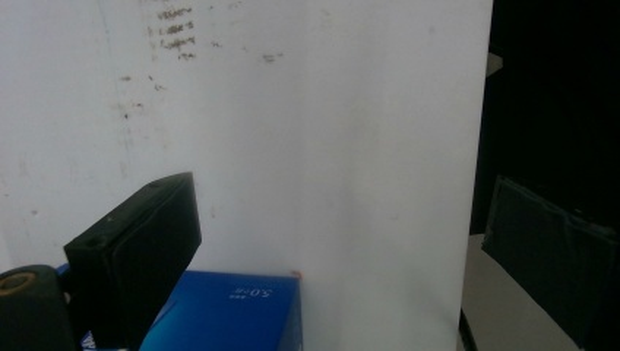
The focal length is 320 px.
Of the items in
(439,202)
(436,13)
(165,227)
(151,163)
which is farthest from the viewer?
(151,163)

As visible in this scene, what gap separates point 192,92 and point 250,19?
76 mm

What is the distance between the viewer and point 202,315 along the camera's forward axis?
0.24 m

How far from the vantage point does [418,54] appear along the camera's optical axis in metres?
0.23

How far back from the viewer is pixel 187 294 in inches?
10.38

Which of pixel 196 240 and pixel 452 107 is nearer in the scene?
pixel 196 240

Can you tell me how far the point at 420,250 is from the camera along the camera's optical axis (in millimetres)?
269

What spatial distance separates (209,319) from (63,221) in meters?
0.20

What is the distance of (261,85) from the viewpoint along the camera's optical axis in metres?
0.25

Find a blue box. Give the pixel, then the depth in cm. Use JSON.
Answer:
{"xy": [225, 310], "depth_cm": 24.5}

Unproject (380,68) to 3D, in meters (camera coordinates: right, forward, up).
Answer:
(0.053, 0.240, 0.082)

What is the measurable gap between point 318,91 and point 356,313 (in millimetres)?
201

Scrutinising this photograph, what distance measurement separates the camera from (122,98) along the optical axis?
0.895 feet

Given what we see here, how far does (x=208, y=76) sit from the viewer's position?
258 millimetres

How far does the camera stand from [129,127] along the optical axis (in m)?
0.28

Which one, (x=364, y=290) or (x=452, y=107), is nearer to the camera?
(x=452, y=107)

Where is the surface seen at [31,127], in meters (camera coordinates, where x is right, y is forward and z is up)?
(-0.258, 0.291, 0.044)

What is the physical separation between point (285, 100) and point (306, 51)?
4.0cm
